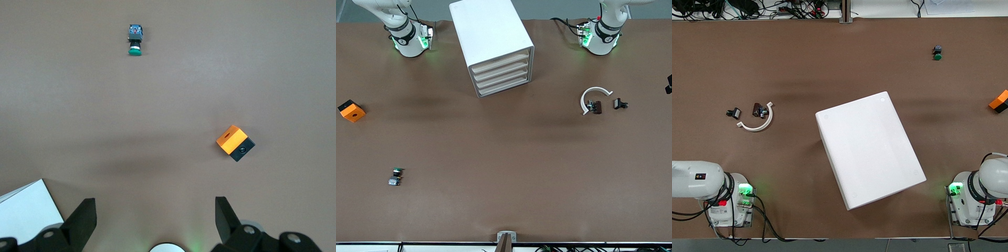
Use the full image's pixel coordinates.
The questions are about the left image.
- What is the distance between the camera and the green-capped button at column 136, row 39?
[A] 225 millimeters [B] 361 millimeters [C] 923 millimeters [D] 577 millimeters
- D
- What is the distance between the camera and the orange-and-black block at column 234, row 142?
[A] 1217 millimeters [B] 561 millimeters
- B
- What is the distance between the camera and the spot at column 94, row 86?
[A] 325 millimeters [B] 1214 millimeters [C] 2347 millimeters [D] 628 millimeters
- D
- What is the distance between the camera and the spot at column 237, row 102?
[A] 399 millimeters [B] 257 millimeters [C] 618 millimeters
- C
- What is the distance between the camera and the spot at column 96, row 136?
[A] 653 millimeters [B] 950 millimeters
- A
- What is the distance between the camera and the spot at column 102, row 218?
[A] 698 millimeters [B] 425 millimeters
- A
